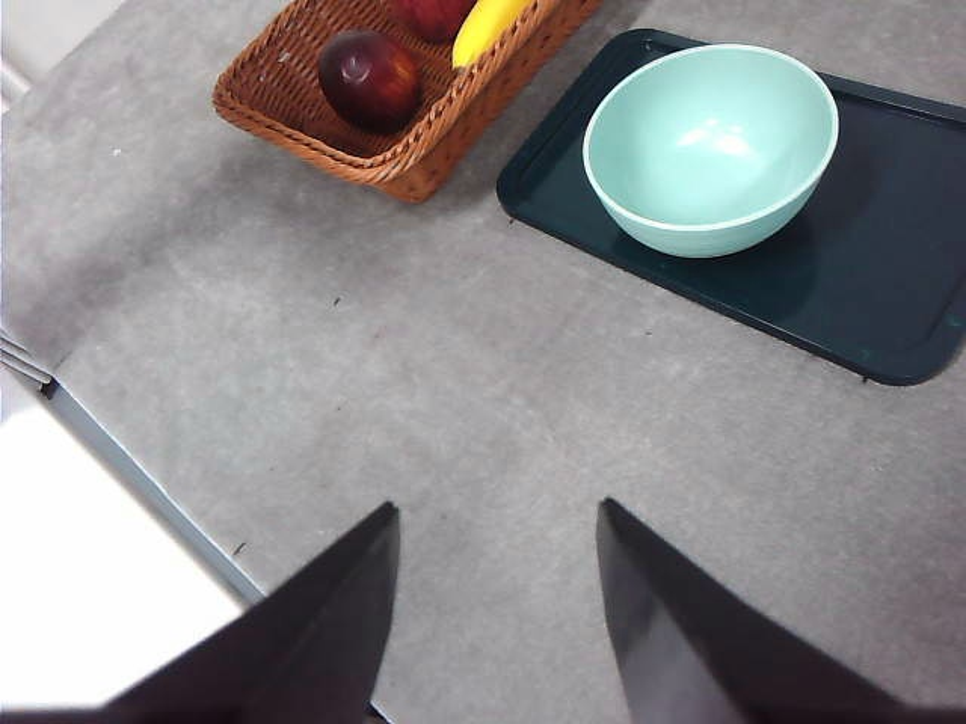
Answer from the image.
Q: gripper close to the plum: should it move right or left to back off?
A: Right
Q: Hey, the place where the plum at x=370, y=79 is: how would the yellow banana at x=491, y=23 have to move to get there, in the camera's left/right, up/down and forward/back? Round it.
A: 8 centimeters left, 3 centimeters down, 0 centimeters forward
